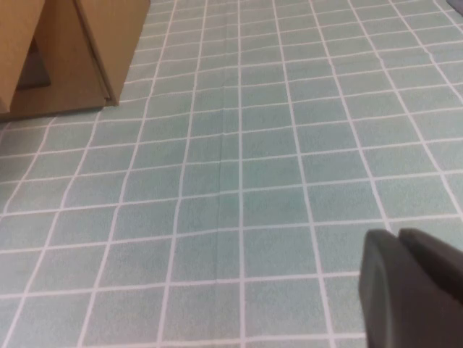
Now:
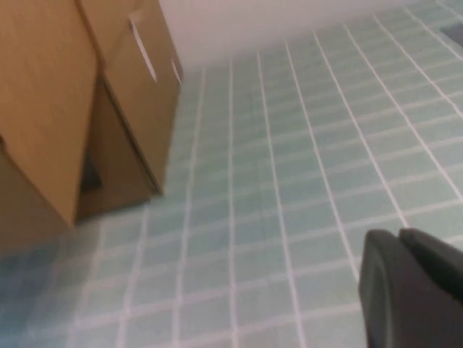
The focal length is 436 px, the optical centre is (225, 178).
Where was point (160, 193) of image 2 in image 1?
[115, 103]
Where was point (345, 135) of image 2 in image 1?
[317, 71]
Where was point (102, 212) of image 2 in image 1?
[49, 112]
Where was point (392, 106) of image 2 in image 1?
[368, 50]
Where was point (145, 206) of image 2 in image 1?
[98, 113]
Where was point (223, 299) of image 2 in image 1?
[169, 209]
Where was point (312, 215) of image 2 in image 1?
[272, 141]
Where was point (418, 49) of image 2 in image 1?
out of view
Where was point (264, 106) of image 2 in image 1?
[238, 34]
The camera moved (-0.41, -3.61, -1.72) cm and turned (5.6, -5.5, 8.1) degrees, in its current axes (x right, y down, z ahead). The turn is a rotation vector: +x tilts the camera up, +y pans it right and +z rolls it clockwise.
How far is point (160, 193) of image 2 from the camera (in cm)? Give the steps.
Match in image 1: (115, 103)
Lens distortion: small
With the camera's turn undone = (115, 103) rotated by (-5.6, 5.5, -8.1) degrees = (153, 160)
Disparity in y = 160 - 193 = -33 px
Pixels from centre = 160 - 178 = -18 px
Depth = (focal length * move down - pixels from centre * move ahead) / disparity = (436 * (-3.61) - (-18) * (-1.72)) / (-33) = (-1573.96 - 30.96) / (-33) = -1604.92 / (-33) = 48.6 cm
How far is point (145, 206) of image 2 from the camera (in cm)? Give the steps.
Match in image 1: (98, 113)
Lens distortion: small
With the camera's turn undone = (98, 113) rotated by (-5.6, 5.5, -8.1) degrees = (138, 172)
Disparity in y = 172 - 206 = -34 px
Pixels from centre = 172 - 178 = -6 px
Depth = (focal length * move down - pixels from centre * move ahead) / disparity = (436 * (-3.61) - (-6) * (-1.72)) / (-34) = (-1573.96 - 10.32) / (-34) = -1584.28 / (-34) = 46.6 cm
